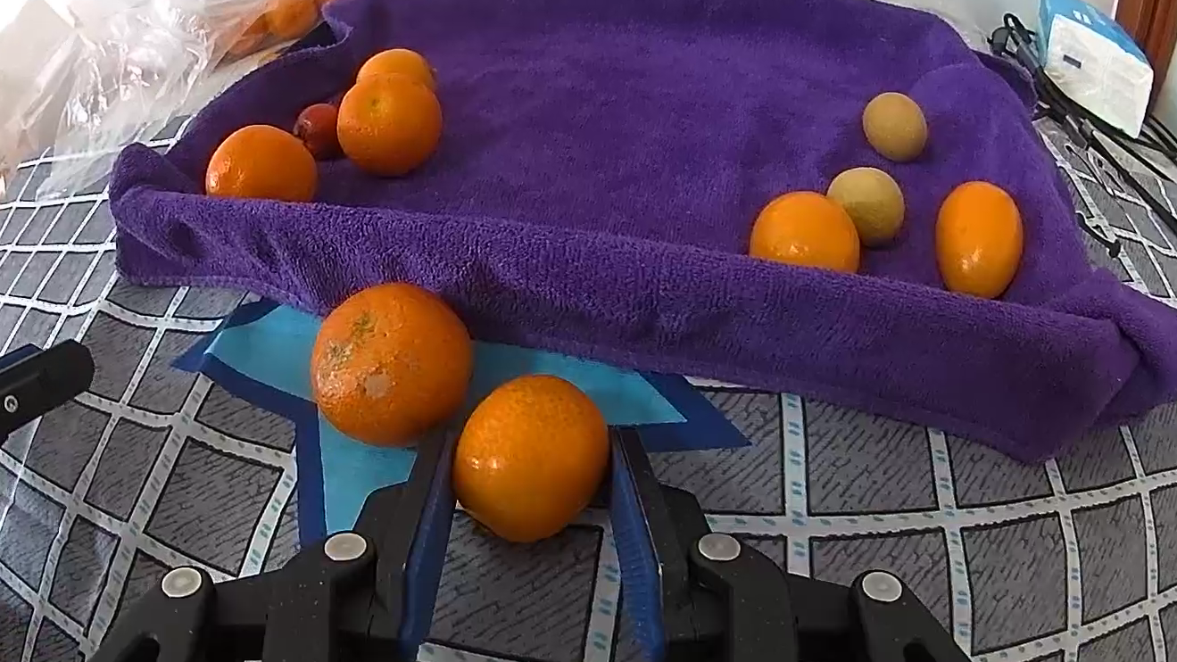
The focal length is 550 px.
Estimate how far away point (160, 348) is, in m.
0.17
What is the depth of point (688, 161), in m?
0.18
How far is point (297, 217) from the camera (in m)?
0.14
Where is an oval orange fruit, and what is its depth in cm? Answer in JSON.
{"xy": [533, 450], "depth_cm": 10.3}
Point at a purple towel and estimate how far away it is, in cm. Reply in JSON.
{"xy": [627, 116], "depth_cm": 20.5}
